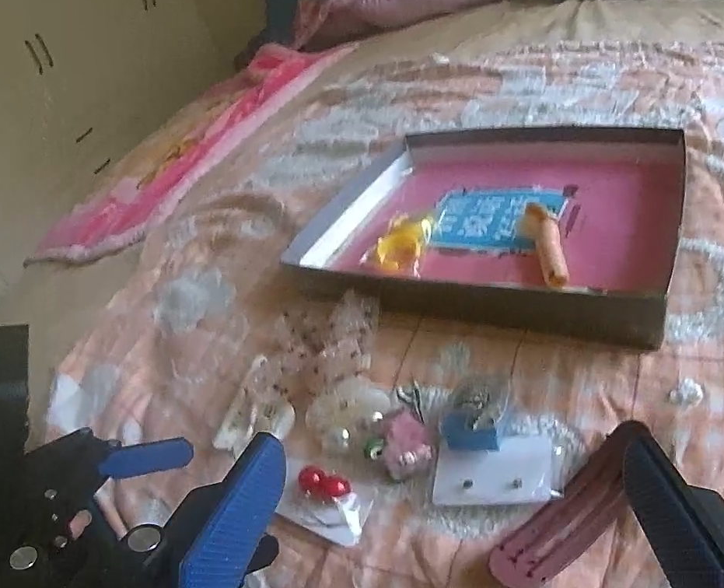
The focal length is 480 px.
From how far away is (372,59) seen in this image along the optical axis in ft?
3.51

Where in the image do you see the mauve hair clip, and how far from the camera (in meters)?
[560,528], 0.194 meters

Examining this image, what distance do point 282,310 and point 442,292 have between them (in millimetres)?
165

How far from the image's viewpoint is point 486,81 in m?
0.65

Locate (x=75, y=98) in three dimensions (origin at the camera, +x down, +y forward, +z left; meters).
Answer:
(-1.008, 2.024, 1.548)

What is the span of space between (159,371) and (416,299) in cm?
27.1

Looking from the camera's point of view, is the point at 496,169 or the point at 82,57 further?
the point at 82,57

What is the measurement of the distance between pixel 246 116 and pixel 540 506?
997 mm

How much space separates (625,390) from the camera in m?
0.23

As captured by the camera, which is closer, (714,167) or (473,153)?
(714,167)

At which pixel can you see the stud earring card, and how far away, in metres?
(494, 477), 0.228 metres

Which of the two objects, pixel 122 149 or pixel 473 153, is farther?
pixel 122 149

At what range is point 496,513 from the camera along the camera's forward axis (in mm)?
220

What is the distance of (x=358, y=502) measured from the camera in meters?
0.25

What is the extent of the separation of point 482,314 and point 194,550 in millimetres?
253

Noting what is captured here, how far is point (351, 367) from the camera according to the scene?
28.7 cm

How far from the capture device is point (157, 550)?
7.5 centimetres

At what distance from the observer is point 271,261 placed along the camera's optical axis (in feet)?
1.59

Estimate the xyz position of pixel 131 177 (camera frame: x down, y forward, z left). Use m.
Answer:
(-0.298, 1.111, 0.606)
